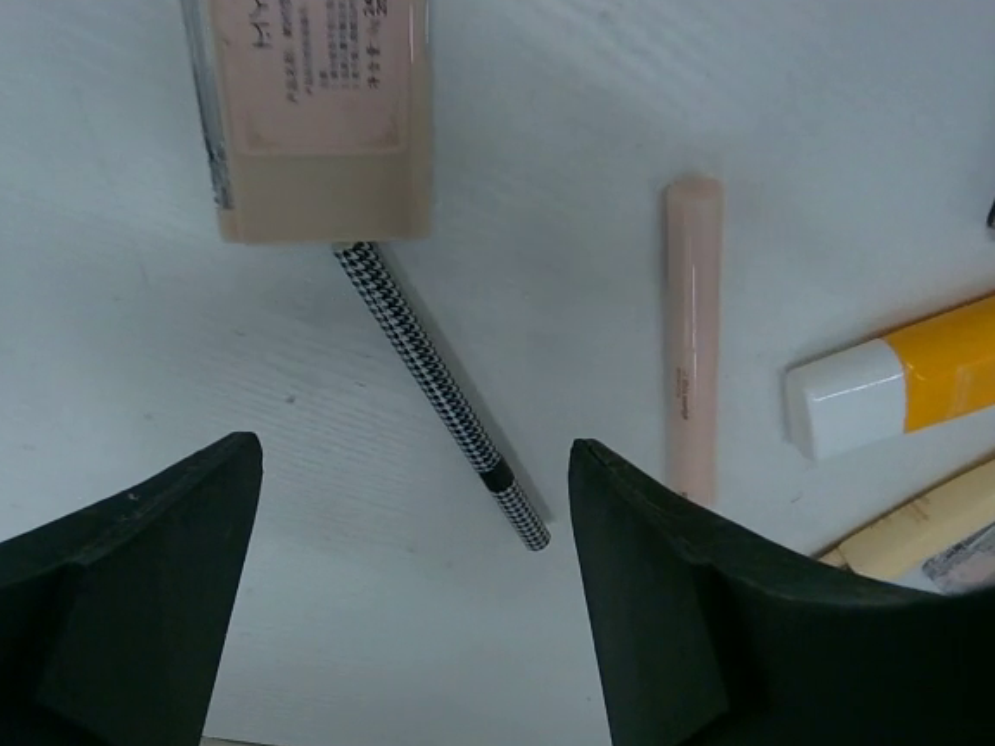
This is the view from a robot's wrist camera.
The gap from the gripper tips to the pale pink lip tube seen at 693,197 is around 8.9 centimetres.
